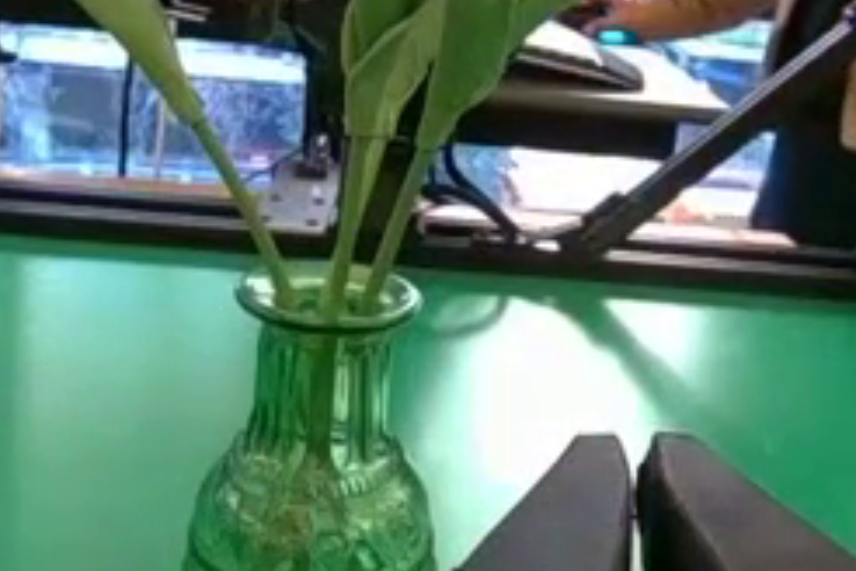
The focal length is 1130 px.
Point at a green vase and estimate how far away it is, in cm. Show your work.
Pixel: (311, 517)
Edge pixels: (203, 487), (422, 487)
Size in pixels = 422 - 203 = 219 px
Real size ≈ 6.3 cm
Distance = focal length · real size / size in pixels = 1130 · 6.3 / 219 = 32.5 cm
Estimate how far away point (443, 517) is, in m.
0.484
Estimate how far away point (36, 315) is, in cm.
63.0
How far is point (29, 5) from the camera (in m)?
1.105
